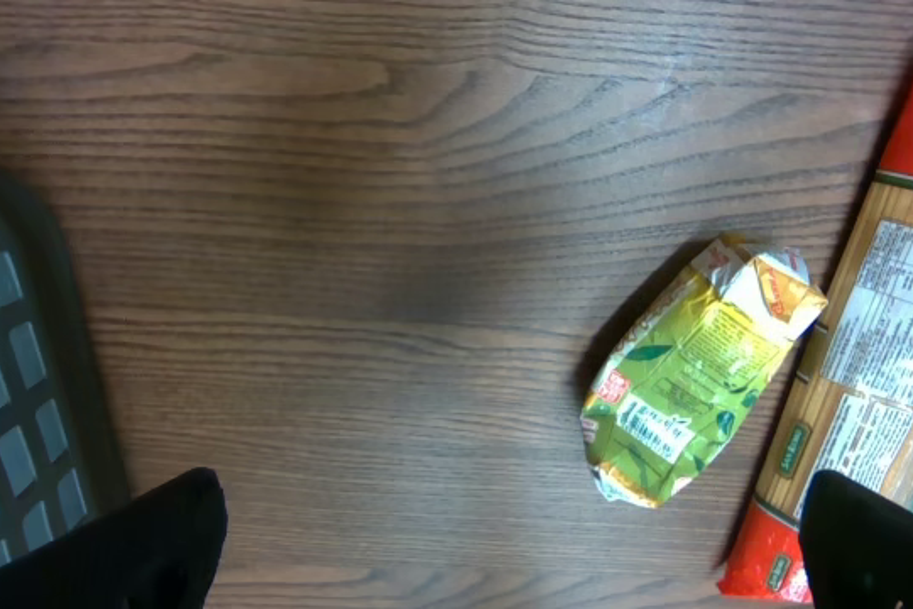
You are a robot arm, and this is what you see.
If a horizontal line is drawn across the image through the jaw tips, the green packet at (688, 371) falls above it.
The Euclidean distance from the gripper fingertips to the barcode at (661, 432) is 18cm.
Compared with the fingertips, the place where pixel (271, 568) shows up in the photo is lower.
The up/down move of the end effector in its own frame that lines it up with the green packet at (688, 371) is 6cm down.
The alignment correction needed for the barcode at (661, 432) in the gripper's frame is 8cm to the right and 10cm down.
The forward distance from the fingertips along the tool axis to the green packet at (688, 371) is 14cm.
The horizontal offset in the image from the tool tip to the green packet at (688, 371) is 8cm to the right.
